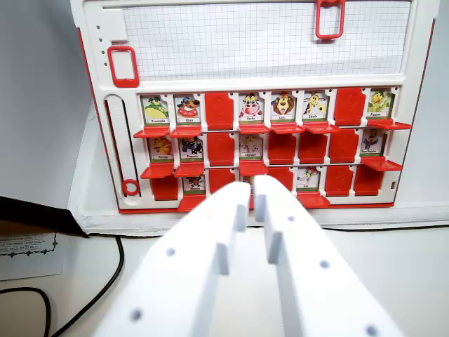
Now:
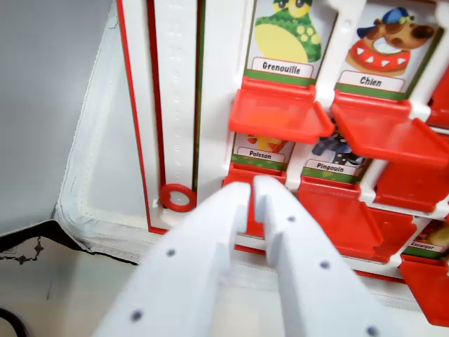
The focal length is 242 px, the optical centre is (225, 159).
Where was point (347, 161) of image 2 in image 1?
[197, 152]
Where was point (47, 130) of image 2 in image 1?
[61, 171]
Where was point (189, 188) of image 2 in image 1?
[135, 180]
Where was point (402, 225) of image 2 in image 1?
[227, 174]
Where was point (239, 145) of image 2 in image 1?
[153, 154]
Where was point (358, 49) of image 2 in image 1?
[180, 111]
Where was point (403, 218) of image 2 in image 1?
[226, 170]
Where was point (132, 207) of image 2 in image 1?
[109, 205]
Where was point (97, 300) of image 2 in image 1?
[92, 265]
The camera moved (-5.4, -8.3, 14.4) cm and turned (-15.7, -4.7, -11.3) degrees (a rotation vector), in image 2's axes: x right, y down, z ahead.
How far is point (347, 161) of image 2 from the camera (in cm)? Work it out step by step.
In image 1: (197, 152)
Lens distortion: small
Without the rotation = (197, 152) rotated by (15.7, 4.7, 11.3) degrees = (225, 80)
Parallax in x = 225 - 347 = -122 px
Pixels from centre = 225 - 225 = 0 px
Depth = (focal length × move right - pixels from centre × move ahead) / parallax = (242 × (-5.4) - 0 × 14.4) / (-122) = (-1306.8 - 0) / (-122) = -1306.8 / (-122) = 10.7 cm
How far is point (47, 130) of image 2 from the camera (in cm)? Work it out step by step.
In image 1: (61, 171)
Lens distortion: small
Without the rotation = (61, 171) rotated by (15.7, 4.7, 11.3) degrees = (90, 75)
Parallax in y = 75 - 130 = -55 px
Pixels from centre = 75 - 159 = -84 px
Depth = (focal length × move down - pixels from centre × move ahead) / parallax = (242 × (-8.3) - (-84) × 14.4) / (-55) = (-2008.6 - (-1209.6)) / (-55) = -799 / (-55) = 14.5 cm
